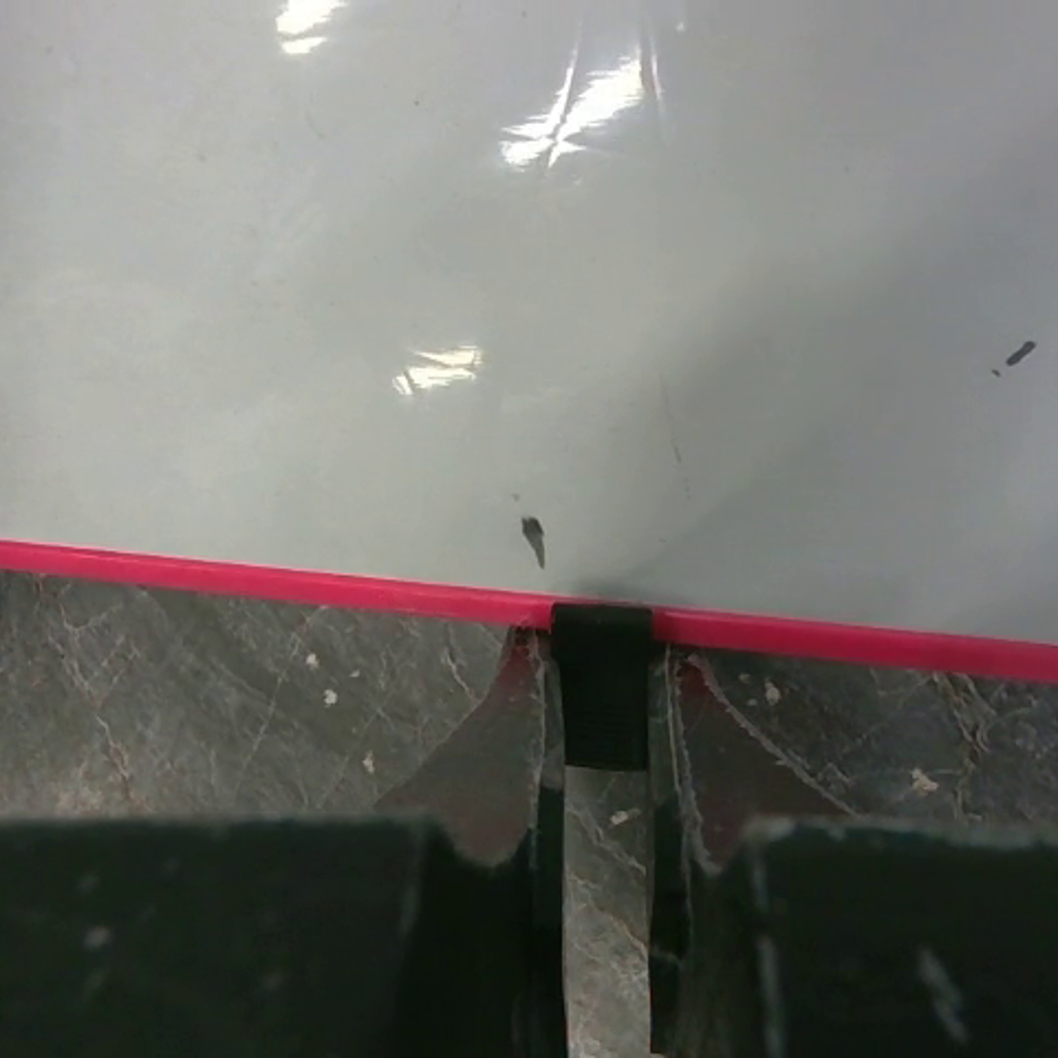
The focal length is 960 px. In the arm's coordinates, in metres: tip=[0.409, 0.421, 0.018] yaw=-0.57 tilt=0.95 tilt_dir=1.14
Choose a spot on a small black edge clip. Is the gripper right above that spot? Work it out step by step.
Small black edge clip: at (600, 691)
Spot straight below the gripper: (615, 639)
Error right in the picture ≈ 0.006 m
Error up in the picture ≈ -0.003 m
Picture right, in the arm's axes = (cos(yaw), sin(yaw)) = (cos(-0.57), sin(-0.57)) = (0.842, -0.540)
Picture up, in the arm's axes = (-sin(yaw), cos(yaw)) = (0.540, 0.842)
Move = error right × picture right + error up × picture up = 0.006 × (0.842, -0.540) + (-0.003) × (0.540, 0.842) = (0.003, -0.006) m
New position = tip + move = (0.409, 0.421) + (0.003, -0.006) = (0.412, 0.415) m
Distance to move = √(0.003² + (-0.006)²) = 0.007 m
Lined up (within 0.02 m)? 0.007 < 0.02, so yes
